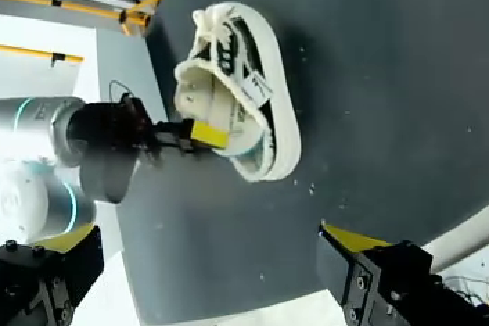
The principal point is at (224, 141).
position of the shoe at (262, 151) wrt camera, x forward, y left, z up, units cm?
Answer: [30.7, -5.4, -2.5]
